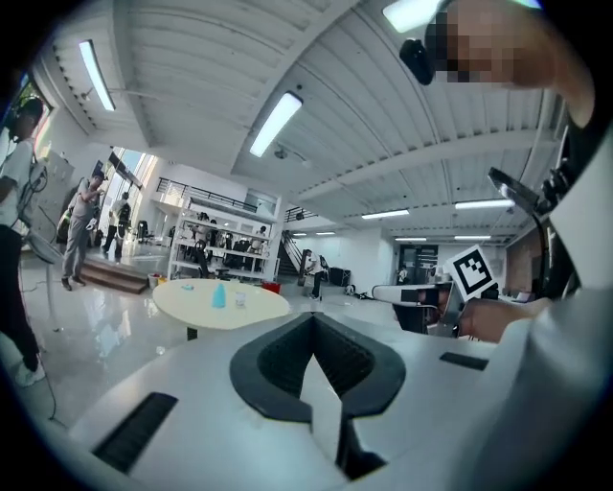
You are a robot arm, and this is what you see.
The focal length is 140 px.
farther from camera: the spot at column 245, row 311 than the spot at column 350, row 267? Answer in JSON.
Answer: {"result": false}
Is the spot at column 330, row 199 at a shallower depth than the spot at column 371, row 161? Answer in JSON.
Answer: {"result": false}
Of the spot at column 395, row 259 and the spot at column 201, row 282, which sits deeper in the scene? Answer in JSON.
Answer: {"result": "spot at column 395, row 259"}
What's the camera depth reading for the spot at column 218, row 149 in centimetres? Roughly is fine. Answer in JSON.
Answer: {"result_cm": 223}
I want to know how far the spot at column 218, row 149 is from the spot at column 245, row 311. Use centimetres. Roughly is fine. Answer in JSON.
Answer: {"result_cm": 298}
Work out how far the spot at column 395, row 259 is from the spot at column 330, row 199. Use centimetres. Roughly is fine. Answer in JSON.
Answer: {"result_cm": 424}
